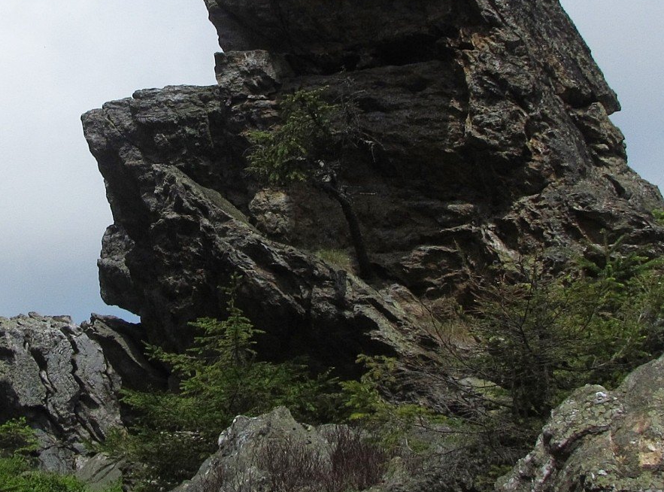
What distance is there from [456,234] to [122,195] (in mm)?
8179

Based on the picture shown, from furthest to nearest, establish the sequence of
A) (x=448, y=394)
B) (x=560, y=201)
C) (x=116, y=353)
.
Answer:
(x=116, y=353), (x=560, y=201), (x=448, y=394)

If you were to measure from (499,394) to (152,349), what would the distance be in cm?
1161

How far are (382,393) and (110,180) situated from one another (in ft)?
33.7

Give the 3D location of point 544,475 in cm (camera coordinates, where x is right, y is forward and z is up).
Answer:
(174, 924, -189)

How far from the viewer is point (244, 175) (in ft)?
79.2

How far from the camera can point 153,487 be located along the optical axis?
52.4 feet

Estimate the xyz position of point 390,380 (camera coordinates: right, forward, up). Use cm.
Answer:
(90, 1737, -211)

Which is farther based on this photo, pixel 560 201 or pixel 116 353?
pixel 116 353

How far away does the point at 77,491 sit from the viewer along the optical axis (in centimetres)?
1746

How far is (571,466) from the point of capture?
892 centimetres

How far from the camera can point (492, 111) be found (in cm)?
2265

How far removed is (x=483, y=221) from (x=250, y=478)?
37.3 ft

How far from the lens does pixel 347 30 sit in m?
24.6

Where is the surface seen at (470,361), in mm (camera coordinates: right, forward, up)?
(1574, 12733, -1320)

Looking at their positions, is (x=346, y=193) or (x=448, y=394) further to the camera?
(x=346, y=193)

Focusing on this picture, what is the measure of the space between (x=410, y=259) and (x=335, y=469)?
411 inches

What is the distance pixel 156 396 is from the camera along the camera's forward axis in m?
18.3

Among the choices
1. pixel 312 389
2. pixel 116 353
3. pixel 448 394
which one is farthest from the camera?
pixel 116 353

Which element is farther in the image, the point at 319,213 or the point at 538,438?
the point at 319,213

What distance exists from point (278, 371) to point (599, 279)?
18.5 ft

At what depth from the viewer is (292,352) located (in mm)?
21704

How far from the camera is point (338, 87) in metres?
23.8
